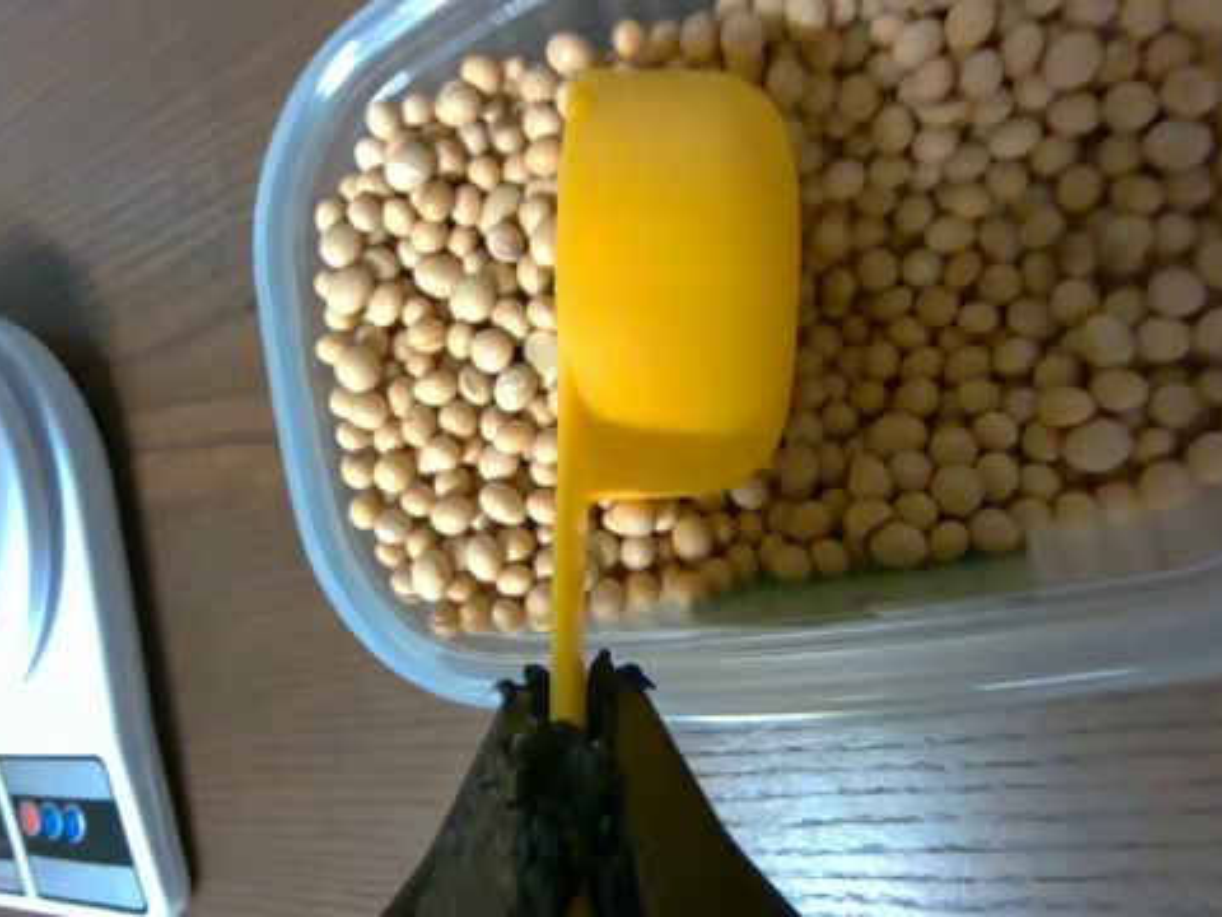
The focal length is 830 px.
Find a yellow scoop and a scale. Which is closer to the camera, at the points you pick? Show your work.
Yellow scoop: at (678, 205), depth ≈ 10.2 cm
Scale: at (24, 747), depth ≈ 28.6 cm
Compare the depths: 10.2 < 28.6
Answer: yellow scoop
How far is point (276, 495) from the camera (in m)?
0.251
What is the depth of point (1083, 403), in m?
0.115
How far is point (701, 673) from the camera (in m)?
0.116
